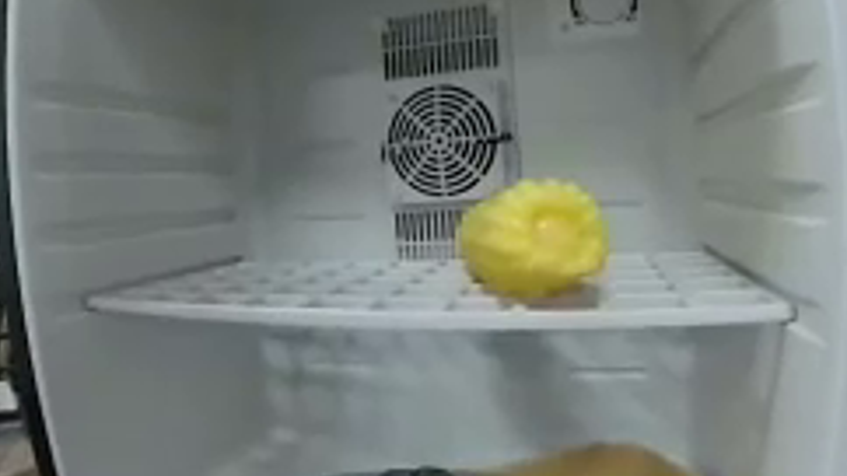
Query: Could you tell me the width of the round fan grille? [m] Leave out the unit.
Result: 0.081
